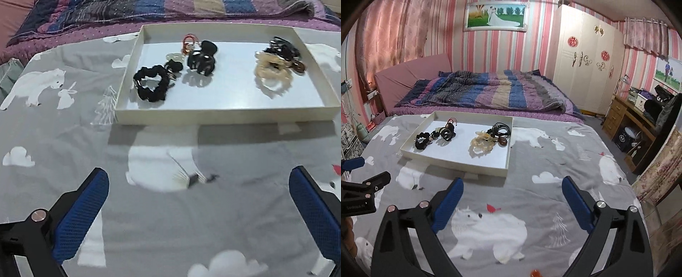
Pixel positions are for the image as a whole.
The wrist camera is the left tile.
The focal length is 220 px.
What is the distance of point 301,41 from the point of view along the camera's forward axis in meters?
0.355

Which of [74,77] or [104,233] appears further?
[74,77]

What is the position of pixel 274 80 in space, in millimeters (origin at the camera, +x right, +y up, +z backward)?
(177, 97, -340)

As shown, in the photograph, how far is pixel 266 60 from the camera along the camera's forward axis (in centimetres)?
34.4

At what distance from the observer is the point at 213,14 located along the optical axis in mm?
992

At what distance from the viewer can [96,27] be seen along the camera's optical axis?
1.079 metres

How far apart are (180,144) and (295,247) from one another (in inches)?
7.63

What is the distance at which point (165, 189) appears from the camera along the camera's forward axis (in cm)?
25.8

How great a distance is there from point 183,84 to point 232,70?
9.3 cm

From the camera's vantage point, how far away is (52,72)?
0.415 m

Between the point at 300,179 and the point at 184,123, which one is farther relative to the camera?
the point at 184,123

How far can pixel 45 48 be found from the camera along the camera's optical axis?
1059mm

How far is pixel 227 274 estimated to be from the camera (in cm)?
19.4

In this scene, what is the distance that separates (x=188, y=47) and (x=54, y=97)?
0.274m

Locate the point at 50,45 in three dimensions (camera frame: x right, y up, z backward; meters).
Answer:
(-0.712, 0.497, -1.059)

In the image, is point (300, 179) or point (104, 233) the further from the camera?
point (104, 233)

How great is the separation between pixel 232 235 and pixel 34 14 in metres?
1.769
